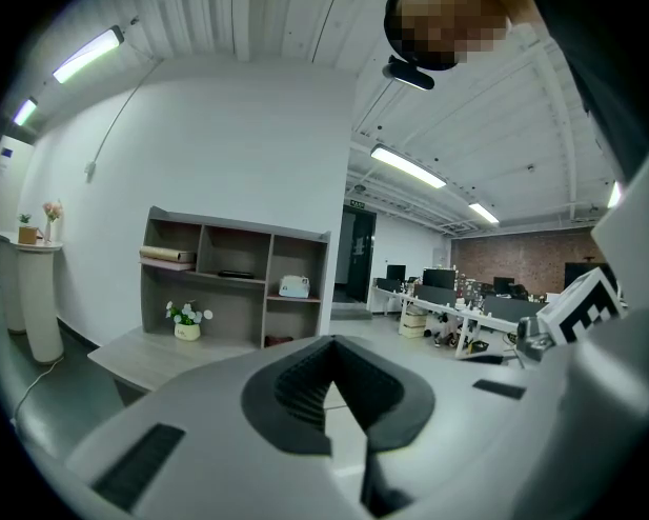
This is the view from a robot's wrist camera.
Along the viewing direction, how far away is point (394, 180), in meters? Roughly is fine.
Around 2.59 meters

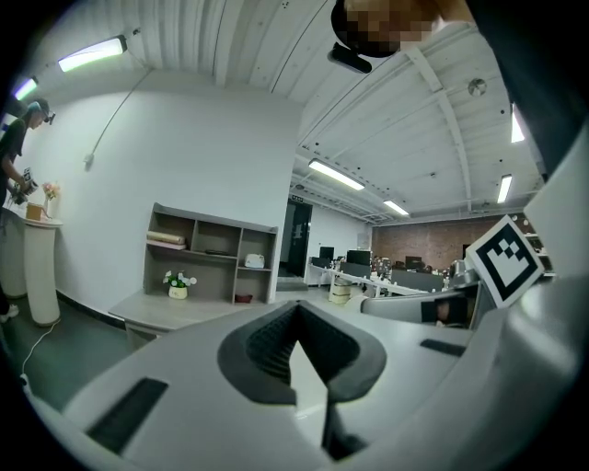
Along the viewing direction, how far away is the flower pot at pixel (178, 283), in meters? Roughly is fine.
Around 0.69 meters

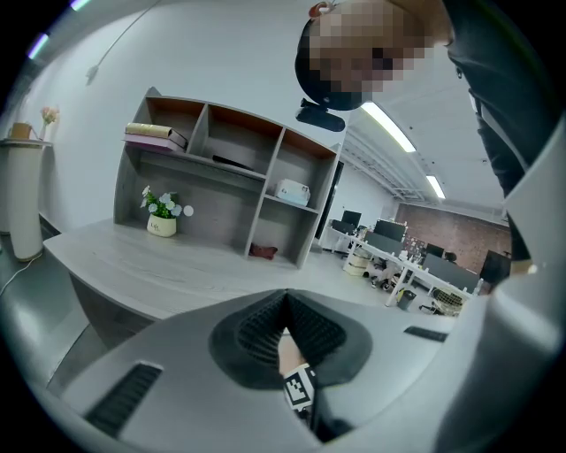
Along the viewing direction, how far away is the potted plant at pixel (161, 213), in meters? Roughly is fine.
Around 0.40 meters

